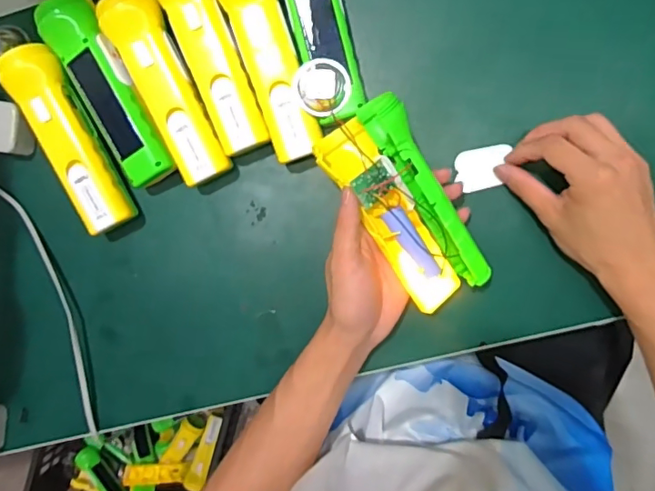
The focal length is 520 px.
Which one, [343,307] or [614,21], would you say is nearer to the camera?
[343,307]

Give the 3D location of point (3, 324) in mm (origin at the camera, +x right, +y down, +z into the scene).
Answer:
(-315, 76, 502)

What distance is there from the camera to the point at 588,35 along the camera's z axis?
1.449 feet

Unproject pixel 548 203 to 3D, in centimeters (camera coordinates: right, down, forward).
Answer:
(17.2, -3.3, 40.8)

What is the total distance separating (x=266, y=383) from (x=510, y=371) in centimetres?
25.6

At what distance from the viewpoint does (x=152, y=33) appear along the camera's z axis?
16.46 inches

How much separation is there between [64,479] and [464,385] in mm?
1093

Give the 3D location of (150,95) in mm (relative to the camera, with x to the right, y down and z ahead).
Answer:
(-147, -124, 428)

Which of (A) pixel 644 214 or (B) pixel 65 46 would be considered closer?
(A) pixel 644 214

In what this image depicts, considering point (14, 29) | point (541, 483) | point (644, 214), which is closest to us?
point (644, 214)

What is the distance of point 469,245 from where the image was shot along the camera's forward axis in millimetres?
399

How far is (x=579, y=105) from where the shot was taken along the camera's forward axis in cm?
44.5

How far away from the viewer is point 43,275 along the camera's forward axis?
0.47 meters

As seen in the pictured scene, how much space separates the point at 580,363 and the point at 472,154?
0.30 meters

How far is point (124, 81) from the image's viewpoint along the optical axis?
43.0cm

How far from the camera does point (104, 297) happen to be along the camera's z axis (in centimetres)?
48.4

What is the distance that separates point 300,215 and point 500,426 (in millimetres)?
278

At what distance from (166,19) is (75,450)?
1.15 m

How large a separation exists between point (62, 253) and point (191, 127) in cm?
17.6

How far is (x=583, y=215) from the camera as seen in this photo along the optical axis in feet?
1.27

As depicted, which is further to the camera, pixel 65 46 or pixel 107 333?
pixel 107 333

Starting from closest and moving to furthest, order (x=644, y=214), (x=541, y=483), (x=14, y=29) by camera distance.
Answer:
(x=644, y=214) < (x=541, y=483) < (x=14, y=29)

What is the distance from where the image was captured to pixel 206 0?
0.42 meters
